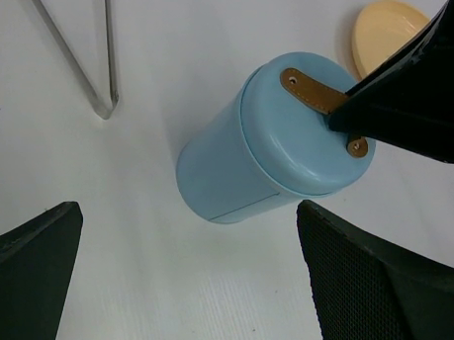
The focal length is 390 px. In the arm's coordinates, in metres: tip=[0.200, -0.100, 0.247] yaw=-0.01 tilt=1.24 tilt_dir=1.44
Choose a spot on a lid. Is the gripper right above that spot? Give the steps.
Lid: at (291, 142)
Where the gripper would land: (104, 263)
Error right in the picture ~ 0.098 m
Error up in the picture ~ 0.069 m
Picture right, in the arm's axes = (cos(yaw), sin(yaw)) = (cos(-0.01), sin(-0.01)) = (1.000, -0.010)
Picture up, in the arm's axes = (-sin(yaw), cos(yaw)) = (0.010, 1.000)
Move = error right * picture right + error up * picture up = 0.098 * (1.000, -0.010) + 0.069 * (0.010, 1.000) = (0.099, 0.068) m
New position = tip + move = (0.200, -0.100) + (0.099, 0.068) = (0.299, -0.032) m
Length of the move = sqrt(0.099**2 + 0.068**2) = 0.120 m
Lined up (within 0.02 m)? 0.120 >= 0.02, so no
